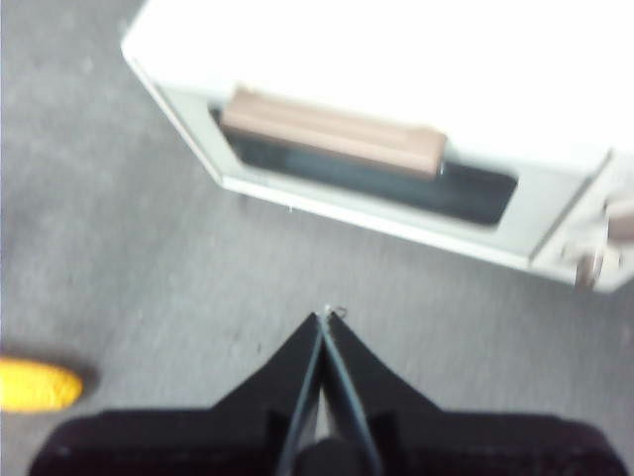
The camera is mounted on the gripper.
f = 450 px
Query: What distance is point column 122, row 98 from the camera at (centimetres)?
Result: 54.4
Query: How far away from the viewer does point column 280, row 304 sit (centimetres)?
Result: 41.8
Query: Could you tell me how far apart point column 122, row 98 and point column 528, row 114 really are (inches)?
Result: 19.1
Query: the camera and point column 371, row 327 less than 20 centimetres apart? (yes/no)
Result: No
